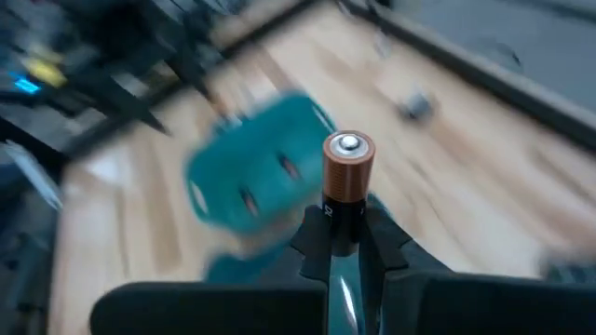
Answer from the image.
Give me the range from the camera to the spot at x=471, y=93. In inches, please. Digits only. 17
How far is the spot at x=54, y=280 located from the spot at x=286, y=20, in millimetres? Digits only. 687
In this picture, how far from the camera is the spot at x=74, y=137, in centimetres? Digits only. 70
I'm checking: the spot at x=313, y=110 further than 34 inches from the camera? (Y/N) N.
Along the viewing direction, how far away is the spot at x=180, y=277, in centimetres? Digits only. 42
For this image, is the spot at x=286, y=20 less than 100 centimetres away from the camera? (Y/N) Y.
